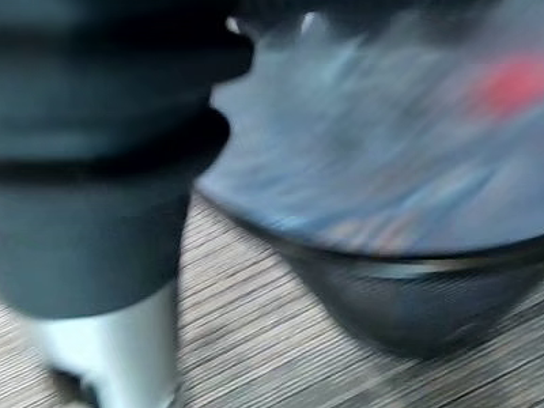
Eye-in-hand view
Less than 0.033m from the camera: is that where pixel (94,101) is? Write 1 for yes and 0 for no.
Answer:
0
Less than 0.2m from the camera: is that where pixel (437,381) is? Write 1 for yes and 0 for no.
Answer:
0
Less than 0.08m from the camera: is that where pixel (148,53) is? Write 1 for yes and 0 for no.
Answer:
1
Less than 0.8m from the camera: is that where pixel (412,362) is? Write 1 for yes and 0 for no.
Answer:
1
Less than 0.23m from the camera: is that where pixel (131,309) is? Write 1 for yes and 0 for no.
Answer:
1
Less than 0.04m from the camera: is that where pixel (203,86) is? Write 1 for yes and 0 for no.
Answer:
0
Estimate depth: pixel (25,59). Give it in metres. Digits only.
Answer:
0.054
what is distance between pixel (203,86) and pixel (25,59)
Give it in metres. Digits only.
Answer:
0.024
